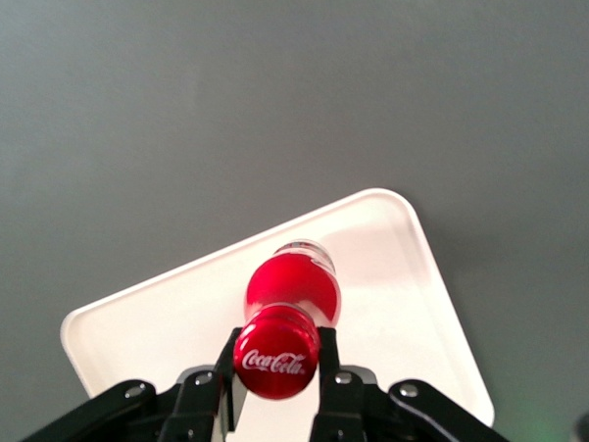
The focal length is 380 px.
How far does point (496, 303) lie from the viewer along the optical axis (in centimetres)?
34.1

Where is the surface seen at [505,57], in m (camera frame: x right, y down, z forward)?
(0.170, -0.133, 0.298)

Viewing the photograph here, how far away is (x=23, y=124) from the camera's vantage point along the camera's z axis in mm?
364

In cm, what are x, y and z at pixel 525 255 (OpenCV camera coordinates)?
(20.5, 3.0, 32.8)

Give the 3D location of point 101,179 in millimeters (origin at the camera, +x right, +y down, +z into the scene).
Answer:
(-186, -40, 365)

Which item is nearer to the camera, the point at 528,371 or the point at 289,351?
the point at 289,351

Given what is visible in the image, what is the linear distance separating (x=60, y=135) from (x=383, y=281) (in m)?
0.336

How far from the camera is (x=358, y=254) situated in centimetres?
34.6

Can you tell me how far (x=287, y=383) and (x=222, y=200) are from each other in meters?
0.246

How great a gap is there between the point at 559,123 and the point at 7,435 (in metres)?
0.661

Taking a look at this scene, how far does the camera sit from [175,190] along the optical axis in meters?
0.358

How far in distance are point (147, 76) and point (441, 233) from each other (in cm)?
29.8

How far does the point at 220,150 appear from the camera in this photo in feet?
1.130

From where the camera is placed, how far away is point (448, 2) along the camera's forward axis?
29.6 cm

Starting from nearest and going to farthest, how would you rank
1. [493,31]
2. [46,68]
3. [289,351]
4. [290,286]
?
[289,351], [290,286], [493,31], [46,68]

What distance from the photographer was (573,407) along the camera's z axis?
1.154 ft

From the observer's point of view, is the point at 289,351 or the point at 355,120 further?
the point at 355,120

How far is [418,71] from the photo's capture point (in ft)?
1.014

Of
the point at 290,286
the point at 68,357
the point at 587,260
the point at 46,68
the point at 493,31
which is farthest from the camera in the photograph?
the point at 68,357

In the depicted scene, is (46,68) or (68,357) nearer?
(46,68)

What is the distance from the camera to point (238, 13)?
318 millimetres

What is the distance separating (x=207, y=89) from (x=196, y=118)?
0.027 meters

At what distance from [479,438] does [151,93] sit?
13.81 inches
